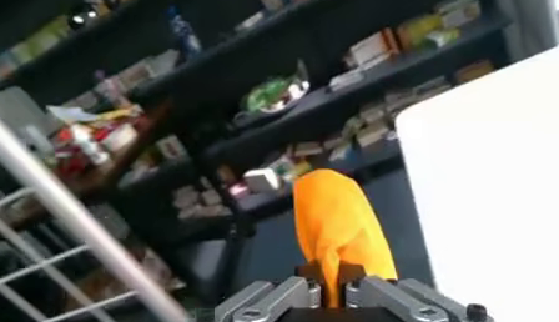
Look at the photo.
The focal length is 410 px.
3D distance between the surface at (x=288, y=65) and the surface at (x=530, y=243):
161 centimeters
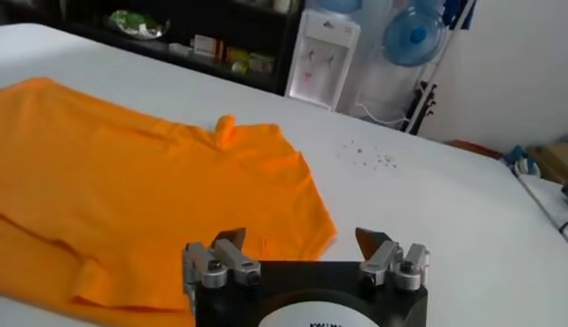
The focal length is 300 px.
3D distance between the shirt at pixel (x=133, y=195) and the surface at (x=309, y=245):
22 centimeters
